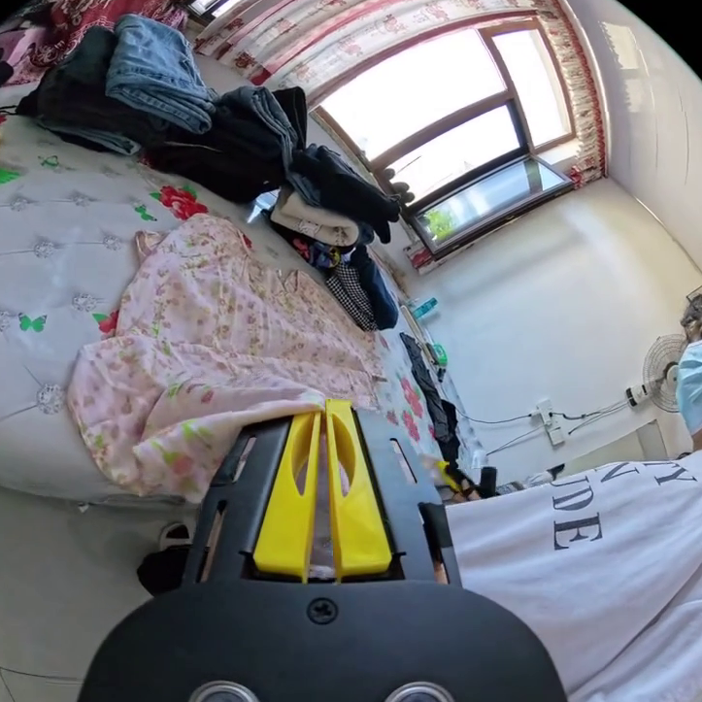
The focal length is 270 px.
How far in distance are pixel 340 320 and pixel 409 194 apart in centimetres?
214.6

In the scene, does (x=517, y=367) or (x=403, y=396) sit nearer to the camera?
(x=403, y=396)

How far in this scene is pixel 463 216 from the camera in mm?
2369

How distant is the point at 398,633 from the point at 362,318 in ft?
3.548

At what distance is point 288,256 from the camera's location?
90.1cm

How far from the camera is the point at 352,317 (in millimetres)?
1097

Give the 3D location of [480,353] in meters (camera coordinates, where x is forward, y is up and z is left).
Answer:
(2.172, 0.005, -1.081)

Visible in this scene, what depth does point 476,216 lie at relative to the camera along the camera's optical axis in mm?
2307

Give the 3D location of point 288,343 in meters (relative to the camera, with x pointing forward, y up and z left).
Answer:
(0.626, 0.020, 0.143)

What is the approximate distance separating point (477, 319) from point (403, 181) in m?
1.441

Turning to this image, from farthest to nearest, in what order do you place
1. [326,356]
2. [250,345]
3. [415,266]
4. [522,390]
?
1. [415,266]
2. [522,390]
3. [326,356]
4. [250,345]

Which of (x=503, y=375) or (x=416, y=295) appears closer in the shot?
(x=503, y=375)

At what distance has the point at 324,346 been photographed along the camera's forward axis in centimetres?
74.9

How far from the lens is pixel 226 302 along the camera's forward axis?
0.513 meters

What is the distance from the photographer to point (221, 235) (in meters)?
0.627

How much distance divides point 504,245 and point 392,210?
1.991 metres

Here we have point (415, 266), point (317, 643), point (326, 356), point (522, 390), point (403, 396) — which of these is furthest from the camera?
point (415, 266)

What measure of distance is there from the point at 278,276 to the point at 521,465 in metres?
2.002

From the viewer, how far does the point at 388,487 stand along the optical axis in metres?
0.076

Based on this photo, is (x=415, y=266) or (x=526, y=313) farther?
(x=415, y=266)

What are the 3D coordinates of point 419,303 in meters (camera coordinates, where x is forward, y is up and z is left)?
(2.515, 0.451, -0.638)

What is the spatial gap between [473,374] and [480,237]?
1186 millimetres

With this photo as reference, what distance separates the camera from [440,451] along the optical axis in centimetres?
124.6
